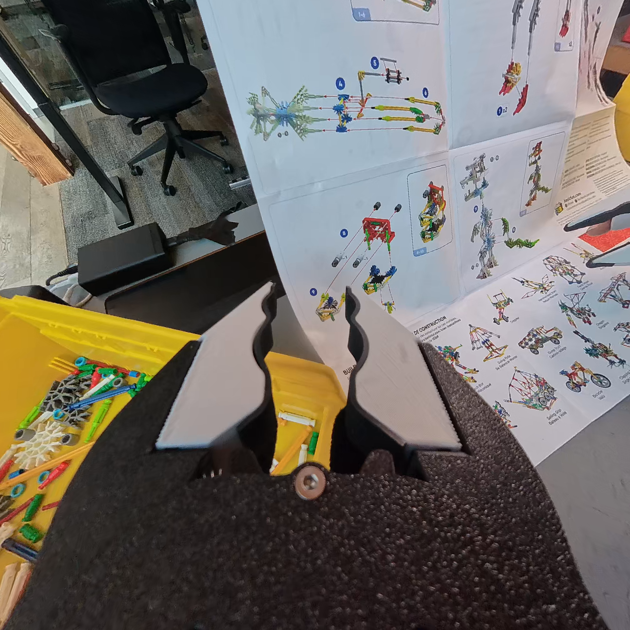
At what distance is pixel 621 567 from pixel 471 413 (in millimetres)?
240

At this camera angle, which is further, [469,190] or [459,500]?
[469,190]

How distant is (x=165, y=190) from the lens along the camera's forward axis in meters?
1.580

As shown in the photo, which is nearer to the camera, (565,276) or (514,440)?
(514,440)

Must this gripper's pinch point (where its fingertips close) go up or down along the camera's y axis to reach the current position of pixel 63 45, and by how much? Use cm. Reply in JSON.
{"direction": "up", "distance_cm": 117.1}

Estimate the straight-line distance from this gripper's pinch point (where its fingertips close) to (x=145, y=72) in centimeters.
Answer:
233.2

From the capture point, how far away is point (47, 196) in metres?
1.683

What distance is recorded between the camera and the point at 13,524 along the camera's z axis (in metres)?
0.203

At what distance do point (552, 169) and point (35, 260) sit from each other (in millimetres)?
2024

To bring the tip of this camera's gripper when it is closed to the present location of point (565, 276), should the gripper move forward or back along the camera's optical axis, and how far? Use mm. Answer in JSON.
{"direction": "forward", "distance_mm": 149}

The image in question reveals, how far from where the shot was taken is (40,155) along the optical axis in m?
1.636

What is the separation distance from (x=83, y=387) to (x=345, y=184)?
307mm

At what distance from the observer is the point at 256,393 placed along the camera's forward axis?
75 mm

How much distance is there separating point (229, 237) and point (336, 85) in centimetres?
23.8

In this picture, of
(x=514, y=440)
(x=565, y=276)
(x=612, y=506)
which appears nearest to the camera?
(x=514, y=440)

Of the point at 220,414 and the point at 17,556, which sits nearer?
the point at 220,414

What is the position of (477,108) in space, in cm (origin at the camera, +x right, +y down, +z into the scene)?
(14.6, -18.5, 23.6)

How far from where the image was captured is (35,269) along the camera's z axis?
1332mm

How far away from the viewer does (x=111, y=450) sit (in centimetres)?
6.1

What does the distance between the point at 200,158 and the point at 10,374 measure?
2.048 metres

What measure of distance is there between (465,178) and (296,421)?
0.278 metres

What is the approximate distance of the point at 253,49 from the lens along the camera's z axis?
16.0 cm

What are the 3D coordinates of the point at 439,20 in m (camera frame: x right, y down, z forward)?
(0.093, -0.220, 0.197)

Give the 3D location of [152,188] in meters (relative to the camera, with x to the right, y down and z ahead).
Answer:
(-1.036, -0.804, 1.684)

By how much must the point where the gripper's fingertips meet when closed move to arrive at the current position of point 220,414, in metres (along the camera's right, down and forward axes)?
(-0.025, 0.040, -0.083)

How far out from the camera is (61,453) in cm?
22.9

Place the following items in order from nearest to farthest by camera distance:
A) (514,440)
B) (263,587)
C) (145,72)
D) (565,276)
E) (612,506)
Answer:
(263,587) → (514,440) → (612,506) → (565,276) → (145,72)
